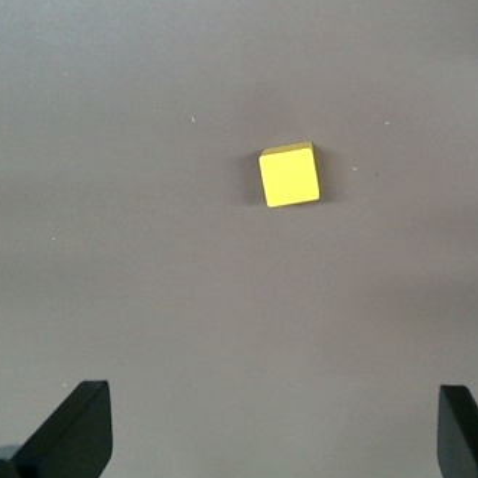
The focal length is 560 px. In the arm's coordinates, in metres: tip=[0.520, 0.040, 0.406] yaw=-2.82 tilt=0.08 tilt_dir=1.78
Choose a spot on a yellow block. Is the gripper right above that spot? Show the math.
Yellow block: at (289, 168)
Where the gripper would land: (304, 185)
Error right in the picture ≈ -0.013 m
Error up in the picture ≈ 0.017 m
Picture right, in the arm's axes = (cos(yaw), sin(yaw)) = (cos(-2.82), sin(-2.82)) = (-0.949, -0.316)
Picture up, in the arm's axes = (-sin(yaw), cos(yaw)) = (0.316, -0.949)
Move = error right × picture right + error up × picture up = -0.013 × (-0.949, -0.316) + 0.017 × (0.316, -0.949) = (0.018, -0.012) m
Goal = tip + move = (0.520, 0.040) + (0.018, -0.012) = (0.538, 0.028) m
Length of the move = √(0.018² + (-0.012)²) = 0.022 m
Lined up (within 0.02 m)? 0.022 ≥ 0.02, so no
